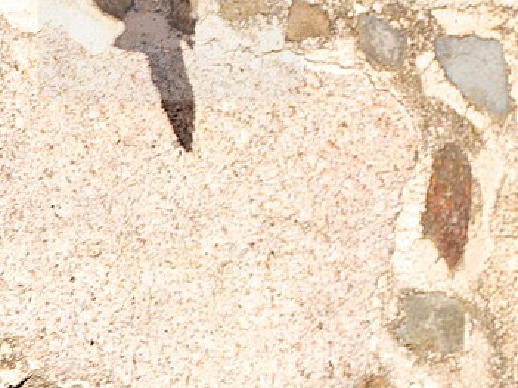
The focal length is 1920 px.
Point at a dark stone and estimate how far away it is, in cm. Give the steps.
Location: (449, 202)
Endpoints: (449, 267), (450, 143)
Apparent span = √((450 - 449)² + (267 - 143)²) = 124 px
Actual span ≈ 13.3 cm
Distance = focal length × actual span / apparent span = 1920 × 13.3 / 124 = 205.9 cm
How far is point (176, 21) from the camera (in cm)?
200.9
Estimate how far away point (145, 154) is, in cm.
197.5
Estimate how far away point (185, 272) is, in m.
1.970
